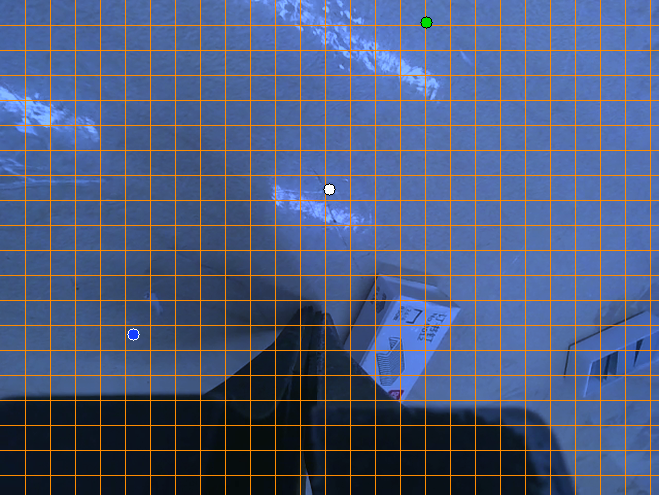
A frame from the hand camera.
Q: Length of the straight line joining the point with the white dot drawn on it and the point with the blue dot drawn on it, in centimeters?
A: 8.0
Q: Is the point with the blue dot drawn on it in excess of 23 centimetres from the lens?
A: no
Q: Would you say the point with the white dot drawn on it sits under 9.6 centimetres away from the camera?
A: no
